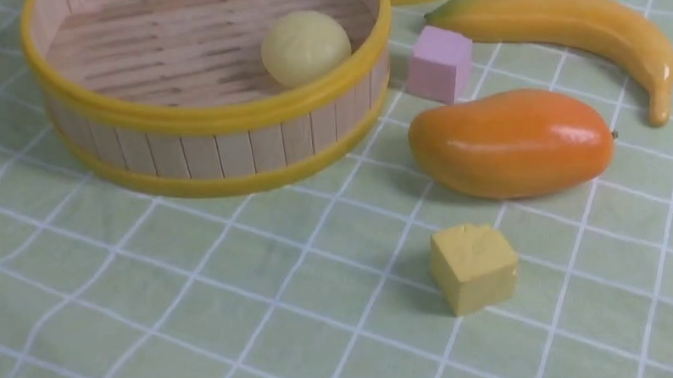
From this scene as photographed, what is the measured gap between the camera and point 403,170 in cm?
48.7

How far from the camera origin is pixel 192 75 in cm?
50.9

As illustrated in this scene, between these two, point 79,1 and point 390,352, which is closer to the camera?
point 390,352

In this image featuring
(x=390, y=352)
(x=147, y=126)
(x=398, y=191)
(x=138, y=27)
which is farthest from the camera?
(x=138, y=27)

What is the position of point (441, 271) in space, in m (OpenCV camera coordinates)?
(0.057, 0.045, 0.413)

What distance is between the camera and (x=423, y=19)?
1.931ft

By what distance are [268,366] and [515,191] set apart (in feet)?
0.57

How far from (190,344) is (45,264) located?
0.328ft

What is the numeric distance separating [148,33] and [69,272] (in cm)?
18.1

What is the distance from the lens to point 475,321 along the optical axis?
16.22 inches

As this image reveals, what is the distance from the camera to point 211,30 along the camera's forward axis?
0.54 metres

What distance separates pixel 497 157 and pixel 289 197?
0.13 m

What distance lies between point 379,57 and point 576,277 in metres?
0.18

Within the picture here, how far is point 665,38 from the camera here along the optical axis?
52.3cm

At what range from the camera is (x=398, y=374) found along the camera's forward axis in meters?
0.39

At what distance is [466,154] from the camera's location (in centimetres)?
44.3

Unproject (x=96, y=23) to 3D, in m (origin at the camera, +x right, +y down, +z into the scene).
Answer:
(-0.162, -0.113, 0.544)

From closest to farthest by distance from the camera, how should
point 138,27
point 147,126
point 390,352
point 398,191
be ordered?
point 390,352
point 147,126
point 398,191
point 138,27

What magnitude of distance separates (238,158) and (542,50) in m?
0.25

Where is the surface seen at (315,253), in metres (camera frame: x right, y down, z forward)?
(-0.012, 0.037, 0.446)

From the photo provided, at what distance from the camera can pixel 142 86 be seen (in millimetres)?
501

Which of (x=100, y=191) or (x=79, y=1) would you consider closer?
(x=100, y=191)

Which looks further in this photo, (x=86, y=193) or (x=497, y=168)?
(x=86, y=193)
